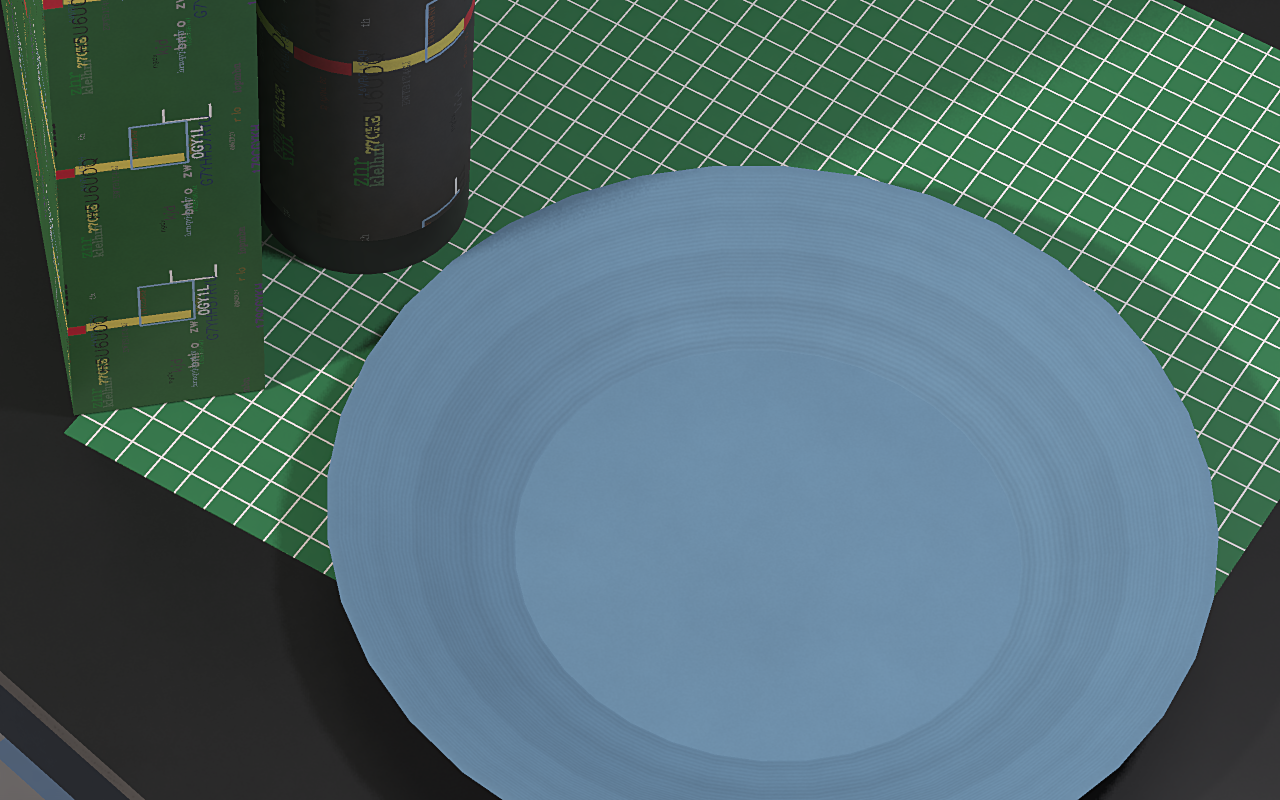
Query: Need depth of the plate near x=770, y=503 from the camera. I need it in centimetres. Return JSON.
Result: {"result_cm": 131}
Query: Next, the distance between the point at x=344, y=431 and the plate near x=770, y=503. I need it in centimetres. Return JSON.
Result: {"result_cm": 12}
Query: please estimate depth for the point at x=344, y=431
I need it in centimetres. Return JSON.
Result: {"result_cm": 130}
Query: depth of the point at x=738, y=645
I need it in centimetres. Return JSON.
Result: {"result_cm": 128}
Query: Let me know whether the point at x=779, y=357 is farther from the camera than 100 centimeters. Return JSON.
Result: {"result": true}
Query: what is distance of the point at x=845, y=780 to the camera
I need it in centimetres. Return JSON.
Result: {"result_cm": 126}
